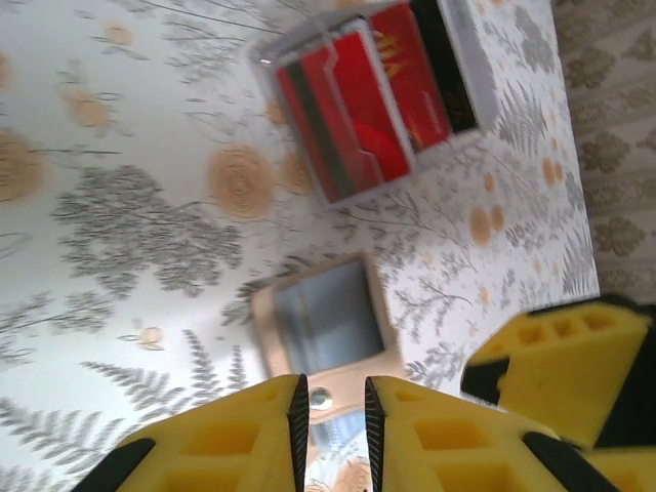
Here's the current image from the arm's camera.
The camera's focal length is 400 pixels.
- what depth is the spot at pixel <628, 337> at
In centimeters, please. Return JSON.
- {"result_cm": 13}
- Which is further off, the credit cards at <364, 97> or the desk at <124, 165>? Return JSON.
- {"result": "credit cards"}
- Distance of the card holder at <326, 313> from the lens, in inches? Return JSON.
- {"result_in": 8}
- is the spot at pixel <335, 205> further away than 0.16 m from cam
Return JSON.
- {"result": true}
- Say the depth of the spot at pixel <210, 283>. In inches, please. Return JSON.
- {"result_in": 8}
